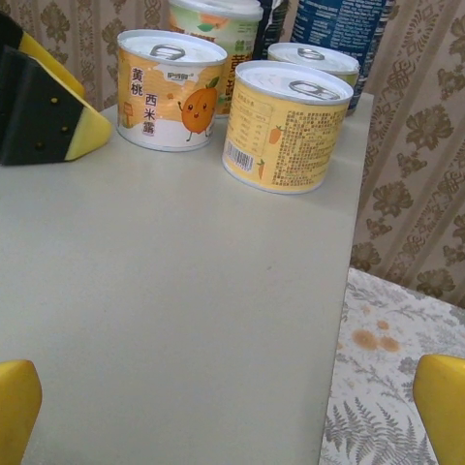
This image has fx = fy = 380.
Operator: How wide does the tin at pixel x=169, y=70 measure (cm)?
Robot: Around 7 cm
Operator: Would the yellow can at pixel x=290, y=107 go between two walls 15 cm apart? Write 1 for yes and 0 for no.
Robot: 1
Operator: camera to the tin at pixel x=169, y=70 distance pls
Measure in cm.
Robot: Around 23 cm
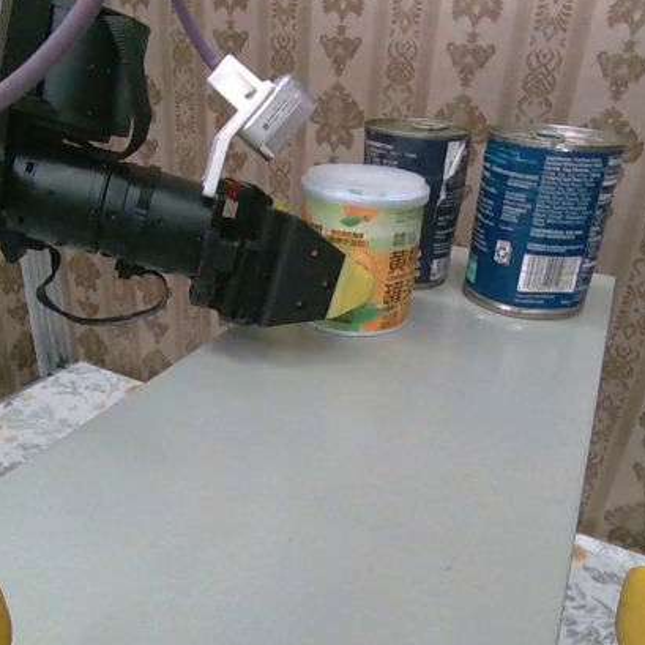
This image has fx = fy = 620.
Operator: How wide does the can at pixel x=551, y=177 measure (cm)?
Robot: Around 8 cm
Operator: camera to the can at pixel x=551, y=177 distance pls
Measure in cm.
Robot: Around 36 cm
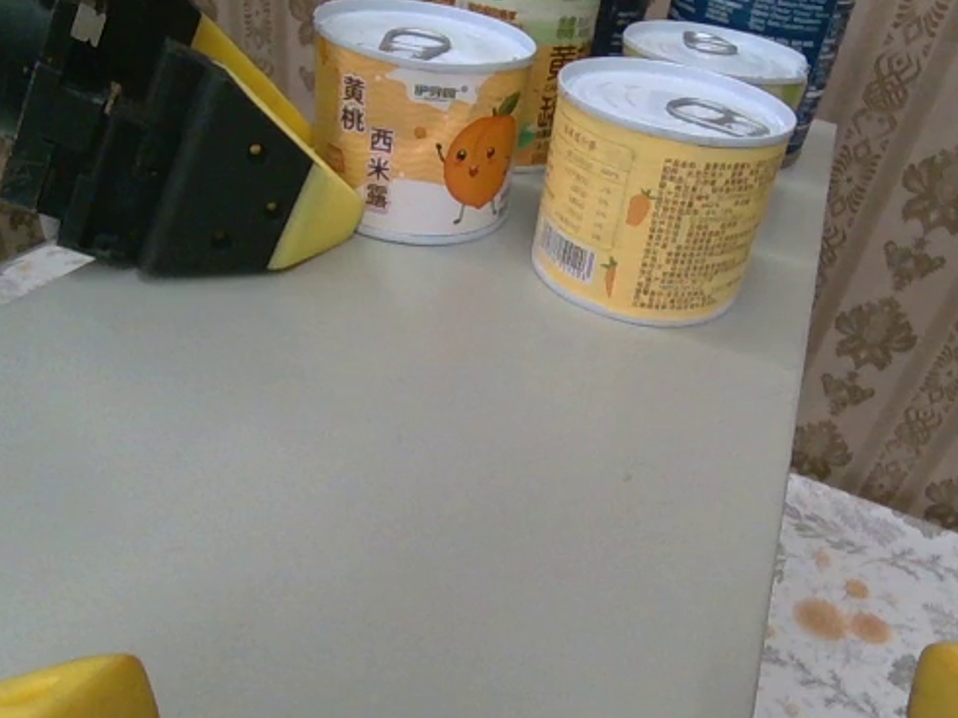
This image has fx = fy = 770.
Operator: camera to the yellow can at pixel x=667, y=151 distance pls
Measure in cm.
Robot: Around 21 cm
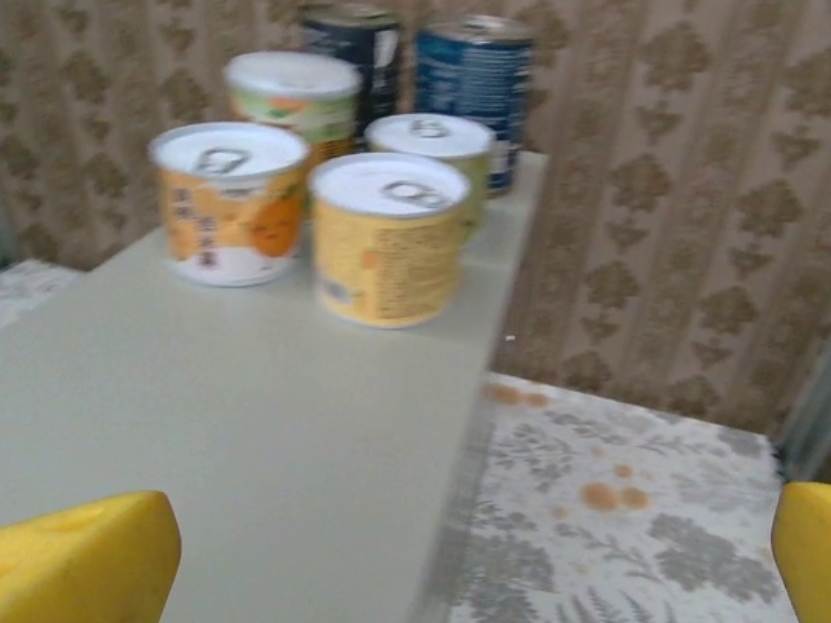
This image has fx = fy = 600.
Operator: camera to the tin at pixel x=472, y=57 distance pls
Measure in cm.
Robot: Around 38 cm
